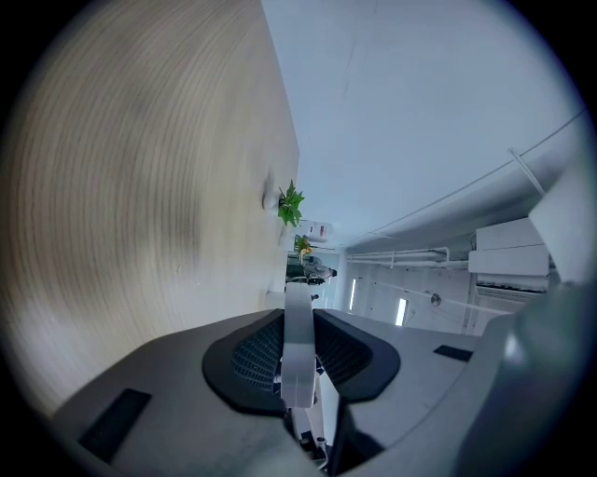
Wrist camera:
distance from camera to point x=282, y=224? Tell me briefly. About 63.3 cm from the camera.
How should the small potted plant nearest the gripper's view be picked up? By its pot, gently, keeping it upright
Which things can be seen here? A gripper with dark fingers, a pale object between them, a wood-grain surface, green plants, white walls, pipes and ceiling lights.
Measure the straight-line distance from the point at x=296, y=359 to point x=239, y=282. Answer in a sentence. I'd say 24.4 cm.
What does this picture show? A sideways fisheye view from a gripper holding a pale, flat-sided object beside a light wood-grain surface, with green plants and a white room beyond.
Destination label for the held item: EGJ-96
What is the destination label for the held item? EGJ-96
